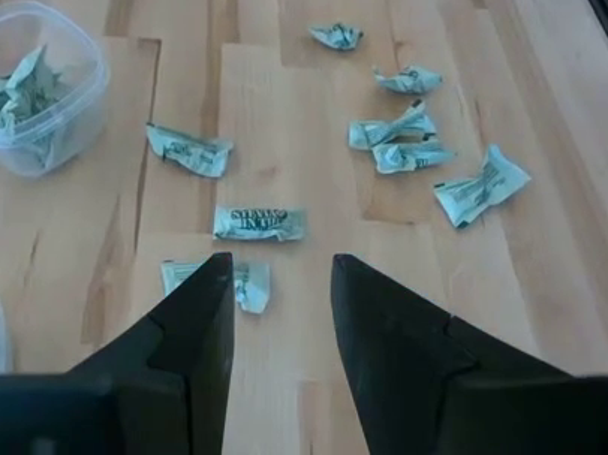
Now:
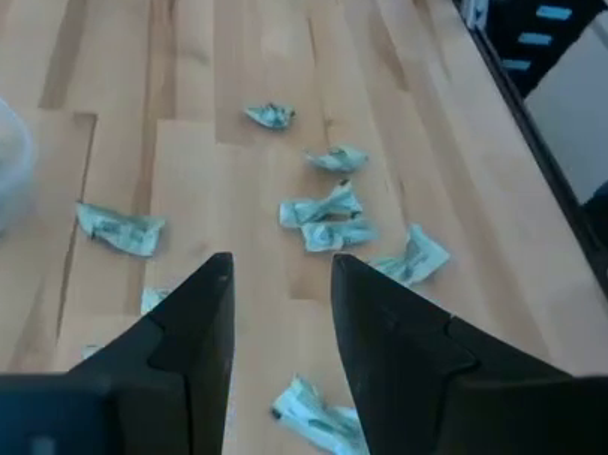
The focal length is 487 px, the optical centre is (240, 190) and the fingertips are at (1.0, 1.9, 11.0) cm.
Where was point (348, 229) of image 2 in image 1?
[421, 151]
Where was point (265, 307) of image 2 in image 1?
[337, 228]
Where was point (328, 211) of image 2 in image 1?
[400, 133]
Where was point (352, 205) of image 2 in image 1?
[426, 127]
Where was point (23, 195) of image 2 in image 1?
[95, 117]
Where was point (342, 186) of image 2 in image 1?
[414, 107]
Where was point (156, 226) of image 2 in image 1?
[225, 148]
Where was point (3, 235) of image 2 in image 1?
[79, 155]
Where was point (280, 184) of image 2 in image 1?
[349, 106]
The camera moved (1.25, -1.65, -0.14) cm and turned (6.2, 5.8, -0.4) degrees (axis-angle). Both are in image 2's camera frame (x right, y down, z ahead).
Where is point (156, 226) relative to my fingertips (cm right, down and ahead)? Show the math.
In image 1: (225, 148)
Lens distortion: small
Without the rotation = (225, 148) rotated by (-6.2, -5.8, 0.4) degrees = (176, 200)
Parallax in y = 200 - 226 = -26 px
Pixels from centre = 200 - 190 = 10 px
Depth = (focal length · move down - pixels from centre · move ahead) / parallax = (487 · (-1.65) - 10 · (-0.14)) / (-26) = (-803.55 - (-1.4)) / (-26) = -802.15 / (-26) = 30.9 cm
Right of the camera = (x - centre x) · depth / focal length = (156 - 240) · 30.9 / 487 = -5.3 cm
Down from the camera = (y - centre y) · depth / focal length = (226 - 190) · 30.9 / 487 = 2.3 cm
Offset = (right, down, depth) - fingertips = (-5.3, 2.3, 30.9) - (1.0, 1.9, 11.0) = (-6.3, 0.4, 19.9) cm
Between the fingers? no
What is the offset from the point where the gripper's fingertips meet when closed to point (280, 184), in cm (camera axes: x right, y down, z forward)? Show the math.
In image 1: (349, 106)
Lens distortion: small
Without the rotation = (349, 106) rotated by (-6.2, -5.8, 0.4) degrees = (298, 161)
Parallax in y = 161 - 184 = -23 px
Pixels from centre = 161 - 190 = -29 px
Depth = (focal length · move down - pixels from centre · move ahead) / parallax = (487 · (-1.65) - (-29) · (-0.14)) / (-23) = (-803.55 - 4.06) / (-23) = -807.61 / (-23) = 35.1 cm
Right of the camera = (x - centre x) · depth / focal length = (280 - 240) · 35.1 / 487 = 2.9 cm
Down from the camera = (y - centre y) · depth / focal length = (184 - 190) · 35.1 / 487 = -0.4 cm
Offset = (right, down, depth) - fingertips = (2.9, -0.4, 35.1) - (1.0, 1.9, 11.0) = (1.9, -2.3, 24.1) cm
Between the fingers? no
